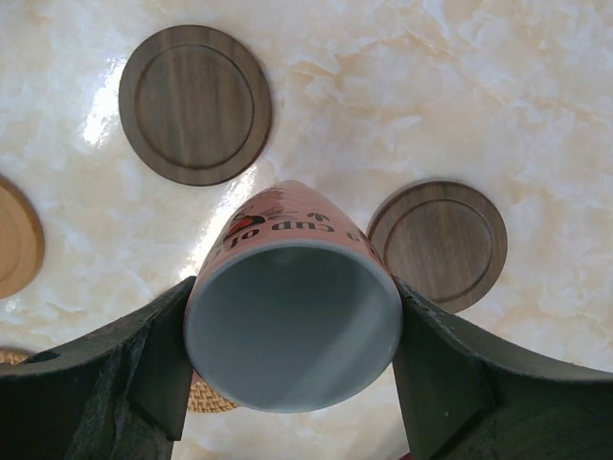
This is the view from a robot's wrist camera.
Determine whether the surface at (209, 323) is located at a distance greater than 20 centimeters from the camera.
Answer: Nope
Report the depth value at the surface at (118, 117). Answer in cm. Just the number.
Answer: 22.5
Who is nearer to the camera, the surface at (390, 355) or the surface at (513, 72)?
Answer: surface at (390, 355)
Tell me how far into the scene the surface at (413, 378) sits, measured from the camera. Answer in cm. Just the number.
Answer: 11.1
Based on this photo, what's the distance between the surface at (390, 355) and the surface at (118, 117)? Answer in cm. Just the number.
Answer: 20.6
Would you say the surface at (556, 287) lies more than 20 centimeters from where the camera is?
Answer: Yep
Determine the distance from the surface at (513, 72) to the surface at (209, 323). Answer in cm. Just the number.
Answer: 21.7
